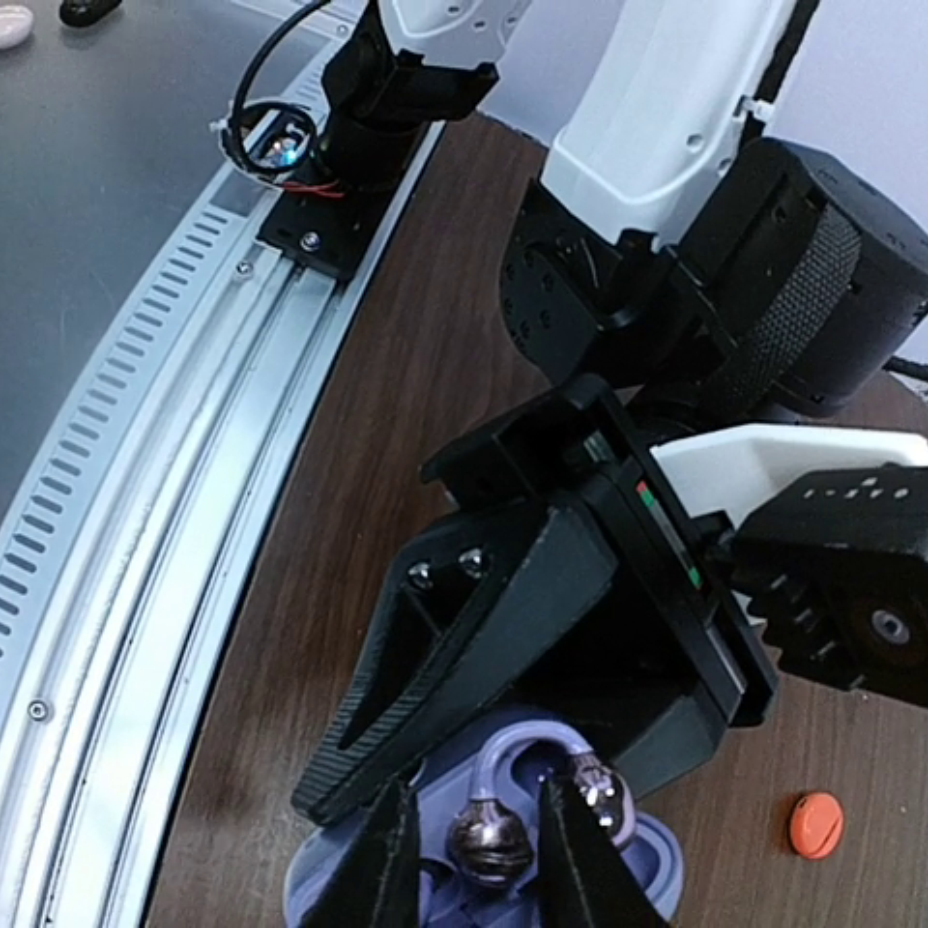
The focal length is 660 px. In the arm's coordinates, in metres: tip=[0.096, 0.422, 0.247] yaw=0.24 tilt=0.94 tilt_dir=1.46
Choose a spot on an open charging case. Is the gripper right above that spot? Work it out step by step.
Open charging case: pixel (664, 865)
Where the gripper would land: (471, 809)
Error right in the picture: about 0.030 m
Error up in the picture: about -0.011 m
Picture right, in the arm's axes = (cos(yaw), sin(yaw)) = (cos(0.24), sin(0.24)) = (0.971, 0.238)
Picture up, in the arm's axes = (-sin(yaw), cos(yaw)) = (-0.238, 0.971)
Move = error right * picture right + error up * picture up = 0.030 * (0.971, 0.238) + (-0.011) * (-0.238, 0.971) = (0.032, -0.004) m
Target = tip + move = (0.096, 0.422) + (0.032, -0.004) = (0.128, 0.418) m
Length of the move = sqrt(0.032^2 + (-0.004)^2) = 0.032 m
Lined up (within 0.02 m)? 0.032 >= 0.02, so no
